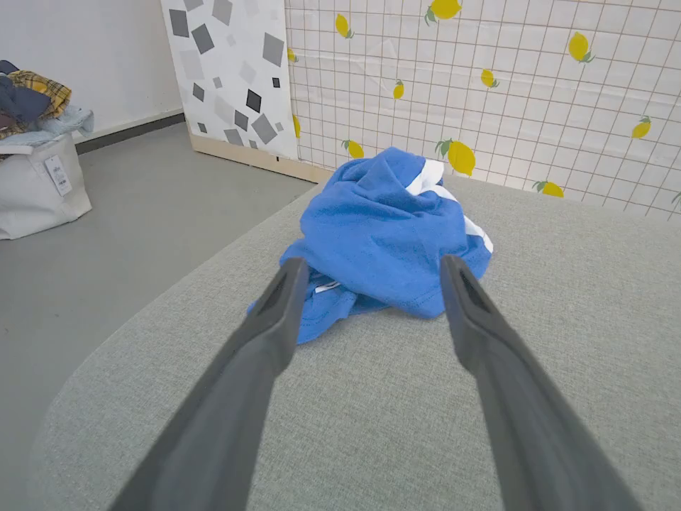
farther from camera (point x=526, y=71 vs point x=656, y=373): point x=526, y=71
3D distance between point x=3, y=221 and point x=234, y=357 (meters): 1.299
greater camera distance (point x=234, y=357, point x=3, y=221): point x=3, y=221
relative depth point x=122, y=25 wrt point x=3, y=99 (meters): 0.571
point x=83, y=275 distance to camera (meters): 0.888
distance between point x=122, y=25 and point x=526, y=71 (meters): 1.598
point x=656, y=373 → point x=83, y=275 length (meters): 1.088
